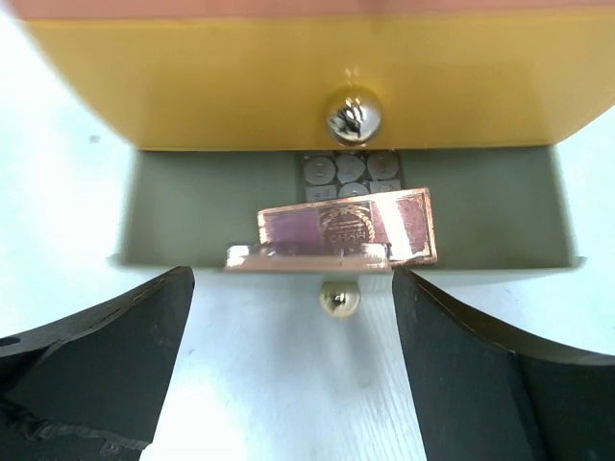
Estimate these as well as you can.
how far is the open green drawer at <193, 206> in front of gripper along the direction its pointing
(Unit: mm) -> 66 millimeters along the approach axis.
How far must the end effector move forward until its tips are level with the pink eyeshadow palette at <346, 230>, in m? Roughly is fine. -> 0.06 meters more.
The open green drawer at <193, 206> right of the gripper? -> No.
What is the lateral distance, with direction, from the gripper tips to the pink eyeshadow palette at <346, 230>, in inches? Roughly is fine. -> 1 inch right, more or less.
